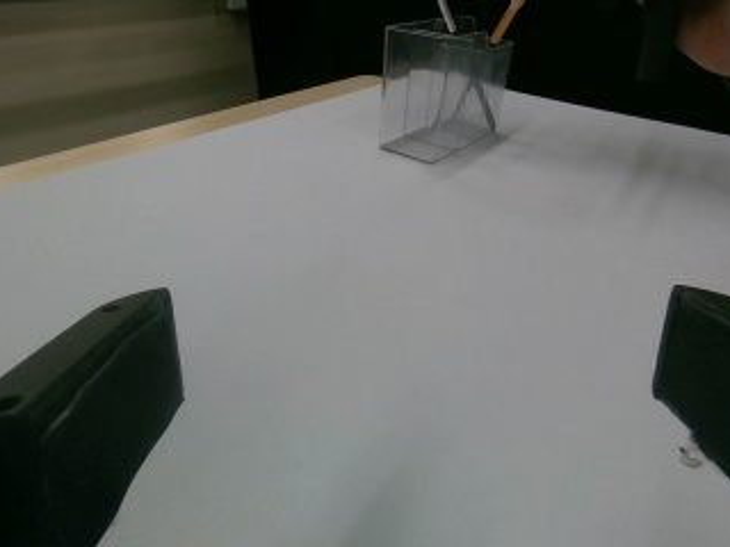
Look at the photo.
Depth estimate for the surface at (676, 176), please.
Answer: 42.7 centimetres
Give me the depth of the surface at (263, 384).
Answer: 21.1 centimetres
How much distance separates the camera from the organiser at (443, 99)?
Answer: 39.4 centimetres
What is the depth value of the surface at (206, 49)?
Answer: 165.1 centimetres
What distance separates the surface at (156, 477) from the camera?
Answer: 17.3 centimetres
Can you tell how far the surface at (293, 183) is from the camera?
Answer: 38.1 centimetres
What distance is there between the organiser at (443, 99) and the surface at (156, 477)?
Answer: 33.5 centimetres
